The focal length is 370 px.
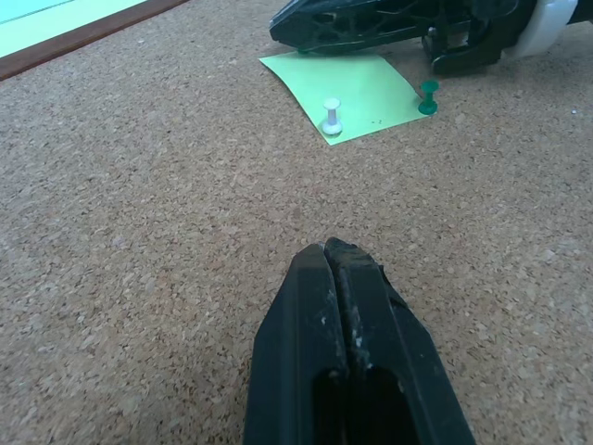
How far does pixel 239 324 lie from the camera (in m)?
0.096

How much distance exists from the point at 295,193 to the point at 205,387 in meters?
0.066

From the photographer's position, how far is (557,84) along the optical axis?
170 millimetres

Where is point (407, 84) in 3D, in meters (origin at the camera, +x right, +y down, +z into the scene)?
(0.051, -0.065, 0.170)

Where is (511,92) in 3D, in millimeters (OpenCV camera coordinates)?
(99, -60, 166)

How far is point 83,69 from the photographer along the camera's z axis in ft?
0.593

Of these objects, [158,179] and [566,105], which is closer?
[158,179]

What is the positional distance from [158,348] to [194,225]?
4.0cm

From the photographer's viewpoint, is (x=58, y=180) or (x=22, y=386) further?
(x=58, y=180)

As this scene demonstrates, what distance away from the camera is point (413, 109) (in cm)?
15.7

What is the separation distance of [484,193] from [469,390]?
0.224 ft

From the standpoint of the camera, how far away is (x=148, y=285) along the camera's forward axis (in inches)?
4.05

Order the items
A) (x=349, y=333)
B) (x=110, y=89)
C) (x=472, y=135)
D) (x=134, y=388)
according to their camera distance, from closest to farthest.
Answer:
(x=349, y=333) < (x=134, y=388) < (x=472, y=135) < (x=110, y=89)

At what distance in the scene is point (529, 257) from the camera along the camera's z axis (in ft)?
0.358

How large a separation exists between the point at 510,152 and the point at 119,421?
15.2 centimetres

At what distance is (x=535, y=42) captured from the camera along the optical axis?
148 millimetres

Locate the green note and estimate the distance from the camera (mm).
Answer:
[351,90], 166 mm

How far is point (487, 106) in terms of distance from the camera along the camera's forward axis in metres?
0.159
